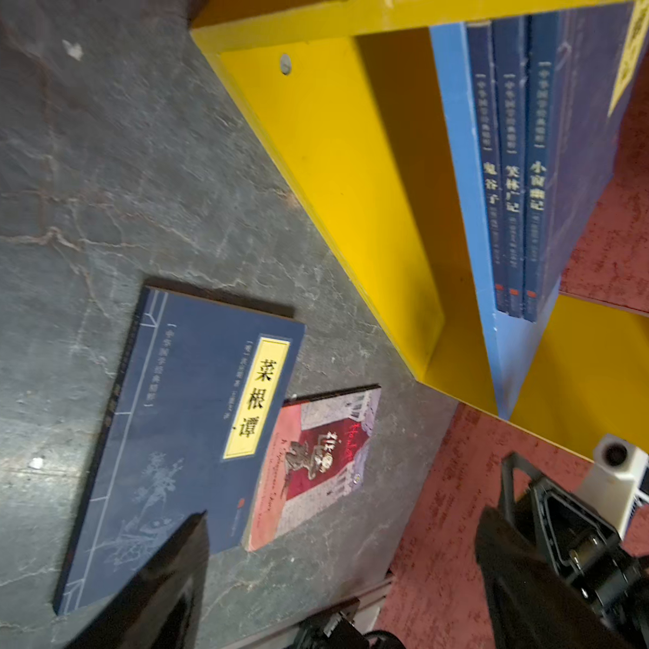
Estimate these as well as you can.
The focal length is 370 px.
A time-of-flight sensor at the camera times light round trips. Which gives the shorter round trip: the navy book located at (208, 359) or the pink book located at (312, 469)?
The navy book.
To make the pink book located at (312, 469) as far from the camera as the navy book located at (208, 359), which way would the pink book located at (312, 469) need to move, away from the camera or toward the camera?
Toward the camera.
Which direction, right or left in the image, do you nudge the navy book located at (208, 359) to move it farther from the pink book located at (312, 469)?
Left.
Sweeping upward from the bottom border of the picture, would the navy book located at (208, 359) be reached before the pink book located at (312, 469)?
No.
